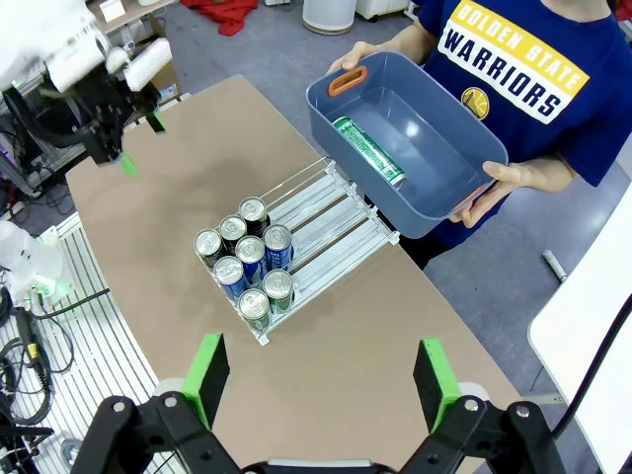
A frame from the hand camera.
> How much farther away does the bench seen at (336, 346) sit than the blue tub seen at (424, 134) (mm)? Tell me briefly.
The bench seen at (336, 346) is 103 millimeters farther back.
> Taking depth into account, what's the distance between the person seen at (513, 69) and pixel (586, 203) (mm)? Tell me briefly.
Just about 2229 millimeters.
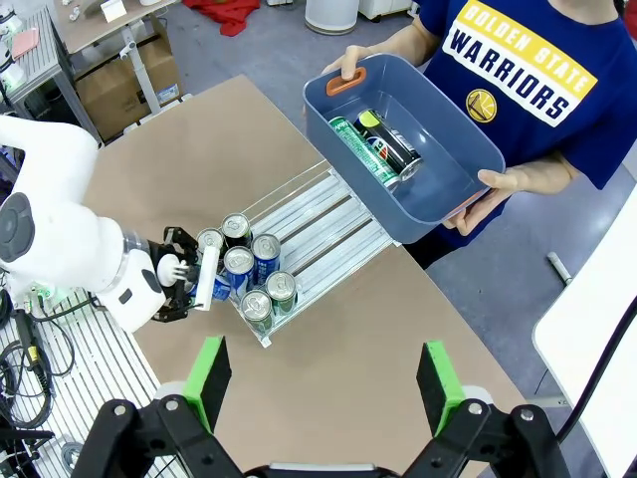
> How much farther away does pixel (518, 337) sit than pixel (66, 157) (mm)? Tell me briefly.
Pixel (518, 337) is 1350 millimeters farther back.
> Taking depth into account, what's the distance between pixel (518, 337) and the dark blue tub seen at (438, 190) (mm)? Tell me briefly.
Just about 1527 millimeters.
